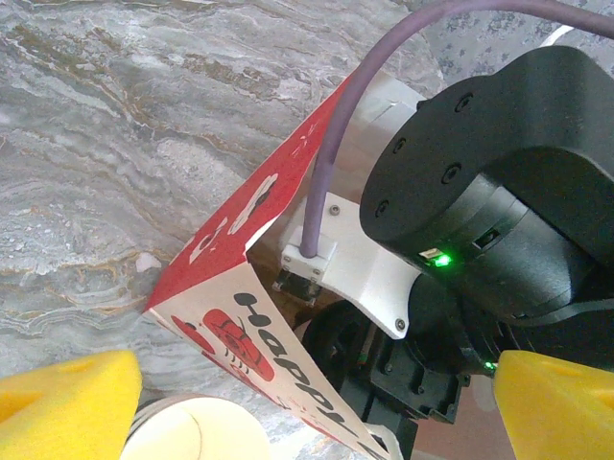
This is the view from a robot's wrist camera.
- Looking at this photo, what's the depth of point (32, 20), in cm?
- 35.4 centimetres
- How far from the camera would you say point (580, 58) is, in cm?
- 9.1 centimetres
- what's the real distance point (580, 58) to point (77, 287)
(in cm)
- 35.5 centimetres
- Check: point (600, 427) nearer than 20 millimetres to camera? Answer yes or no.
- No
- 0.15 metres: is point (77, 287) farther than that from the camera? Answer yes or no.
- Yes
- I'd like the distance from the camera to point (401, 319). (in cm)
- 19.0 centimetres
